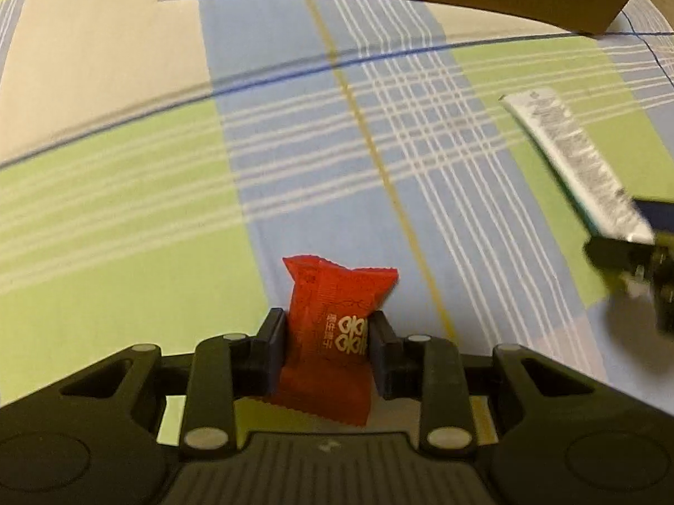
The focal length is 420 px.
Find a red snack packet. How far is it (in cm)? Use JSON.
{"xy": [325, 377], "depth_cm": 14.1}
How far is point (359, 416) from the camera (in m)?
0.143
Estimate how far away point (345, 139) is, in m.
0.206
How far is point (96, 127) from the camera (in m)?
0.196
